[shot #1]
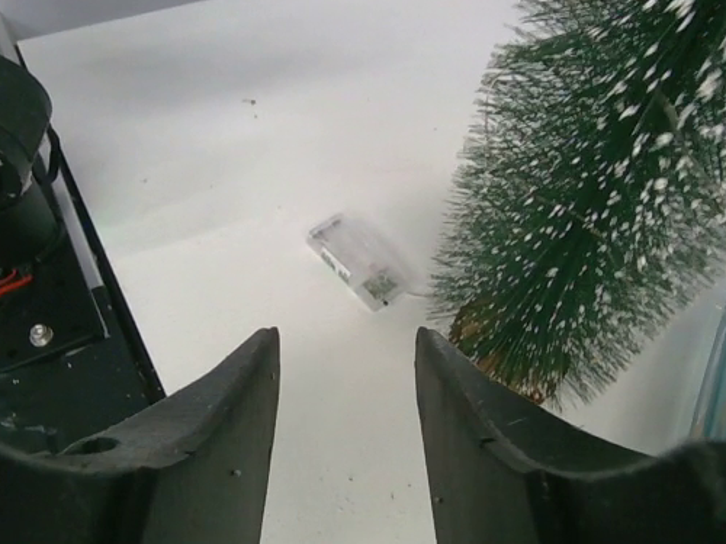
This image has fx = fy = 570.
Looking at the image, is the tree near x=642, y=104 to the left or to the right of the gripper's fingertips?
right
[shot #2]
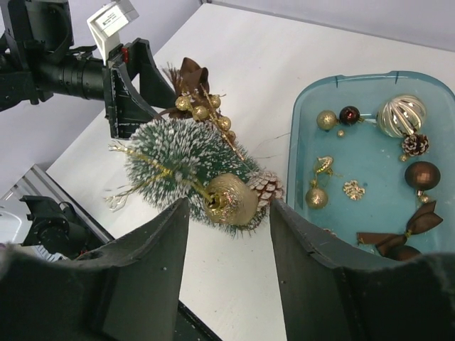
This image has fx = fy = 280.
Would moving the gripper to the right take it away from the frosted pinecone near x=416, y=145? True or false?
false
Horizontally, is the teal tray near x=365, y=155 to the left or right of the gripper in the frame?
right
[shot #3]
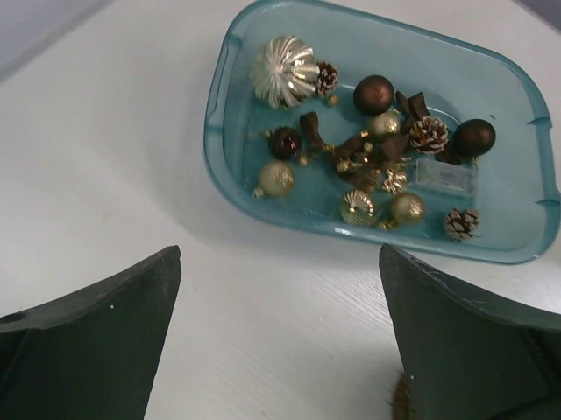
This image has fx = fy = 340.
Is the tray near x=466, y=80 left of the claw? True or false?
false
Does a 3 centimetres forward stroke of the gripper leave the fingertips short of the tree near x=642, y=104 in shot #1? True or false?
true
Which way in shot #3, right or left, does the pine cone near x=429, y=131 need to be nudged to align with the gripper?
left
